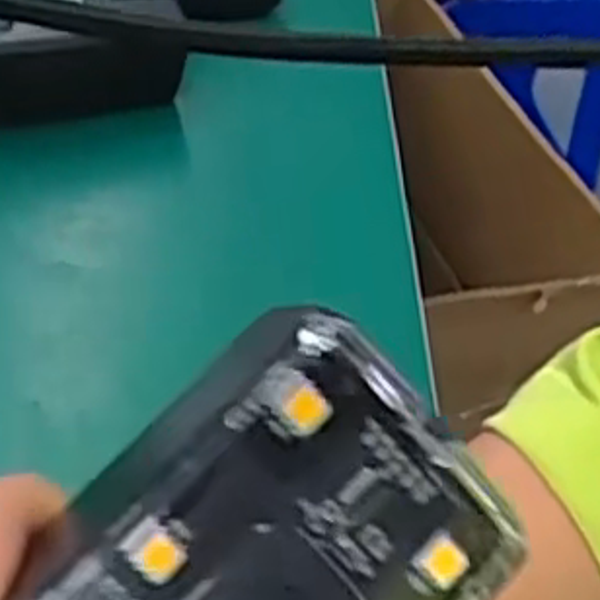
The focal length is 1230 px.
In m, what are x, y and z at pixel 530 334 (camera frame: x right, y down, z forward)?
(0.151, 0.022, 0.816)

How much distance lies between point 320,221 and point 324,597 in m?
0.544

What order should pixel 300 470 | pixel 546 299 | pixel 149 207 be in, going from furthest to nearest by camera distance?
1. pixel 546 299
2. pixel 149 207
3. pixel 300 470

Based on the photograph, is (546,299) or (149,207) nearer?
(149,207)

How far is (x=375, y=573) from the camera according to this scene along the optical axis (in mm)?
160

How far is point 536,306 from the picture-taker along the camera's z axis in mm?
800

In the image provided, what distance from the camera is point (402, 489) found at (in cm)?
16.1

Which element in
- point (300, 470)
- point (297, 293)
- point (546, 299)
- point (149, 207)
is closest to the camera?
point (300, 470)

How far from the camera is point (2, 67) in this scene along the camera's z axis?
1.699ft

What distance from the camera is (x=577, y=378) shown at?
1.280ft

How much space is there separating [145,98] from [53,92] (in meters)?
0.046

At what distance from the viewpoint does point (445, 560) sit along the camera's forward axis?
0.534 feet

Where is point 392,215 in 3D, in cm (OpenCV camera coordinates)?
(5.4, -5.0, 72.3)

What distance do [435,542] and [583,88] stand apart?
4.235 feet

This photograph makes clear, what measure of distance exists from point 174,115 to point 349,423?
0.447 m

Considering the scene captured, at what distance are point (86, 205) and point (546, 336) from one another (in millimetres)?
368

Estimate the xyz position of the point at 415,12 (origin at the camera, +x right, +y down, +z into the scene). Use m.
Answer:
(0.105, -0.261, 1.120)

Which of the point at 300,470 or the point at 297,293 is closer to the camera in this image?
the point at 300,470

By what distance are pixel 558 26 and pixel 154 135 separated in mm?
947

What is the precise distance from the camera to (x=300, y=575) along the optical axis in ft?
0.486

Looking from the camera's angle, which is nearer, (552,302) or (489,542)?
(489,542)

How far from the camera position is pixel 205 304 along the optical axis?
2.170 feet

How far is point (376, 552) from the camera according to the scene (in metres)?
0.161
